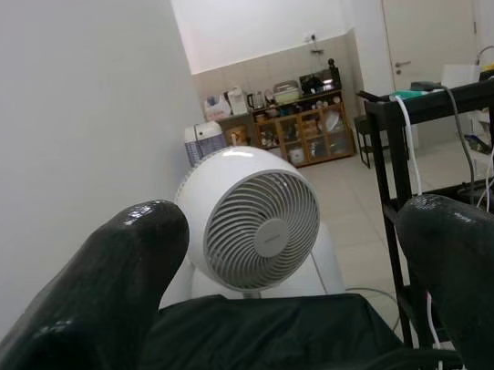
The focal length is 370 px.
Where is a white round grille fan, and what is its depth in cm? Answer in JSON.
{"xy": [251, 209], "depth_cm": 64.5}
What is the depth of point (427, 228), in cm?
9.0
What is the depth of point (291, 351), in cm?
48.6
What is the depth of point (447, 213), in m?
0.09
